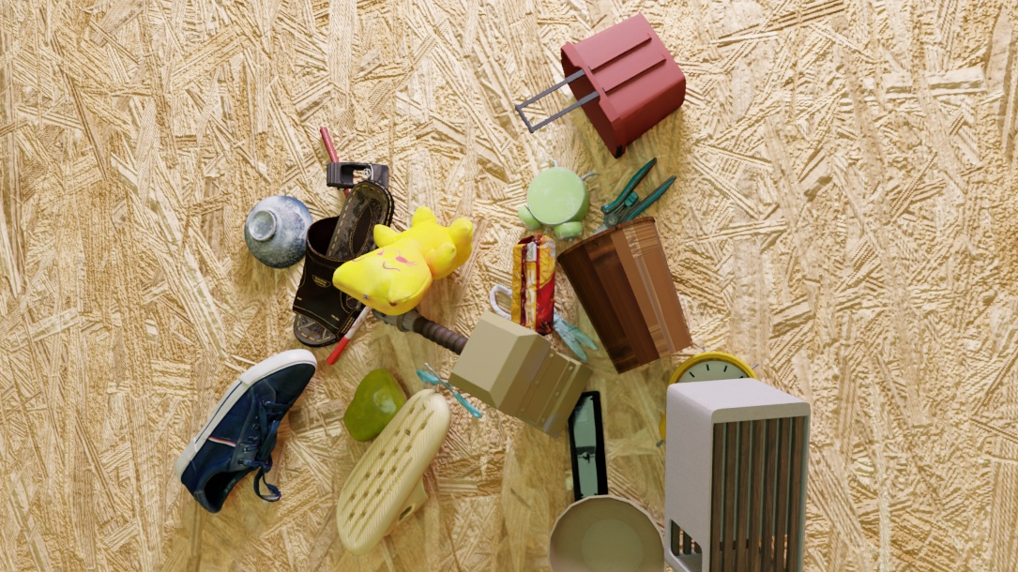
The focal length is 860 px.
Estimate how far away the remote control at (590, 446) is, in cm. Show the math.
Edges: (583, 392), (590, 495)
True span across the line of sight ≈ 13.7 cm
Span in pixels = sqrt((590 - 583)^2 + (495 - 392)^2) = 103 px
Depth = focal length * true span / span in pixels = 860 * 13.7 / 103 = 114.4 cm
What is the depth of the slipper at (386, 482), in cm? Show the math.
Edges: (447, 399), (344, 547)
True span across the line of sight ≈ 25.1 cm
Span in pixels = sqrt((447 - 344)^2 + (547 - 399)^2) = 180 px
Depth = focal length * true span / span in pixels = 860 * 25.1 / 180 = 119.9 cm
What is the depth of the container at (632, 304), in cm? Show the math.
Edges: (601, 231), (650, 362)
True span across the line of sight ≈ 17.8 cm
Span in pixels = sqrt((650 - 601)^2 + (362 - 231)^2) = 140 px
Depth = focal length * true span / span in pixels = 860 * 17.8 / 140 = 109.3 cm
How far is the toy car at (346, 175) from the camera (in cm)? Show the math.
Edges: (326, 175), (389, 175)
True span across the line of sight ≈ 9.3 cm
Span in pixels = 389 - 326 = 63 px
Depth = focal length * true span / span in pixels = 860 * 9.3 / 63 = 127.0 cm
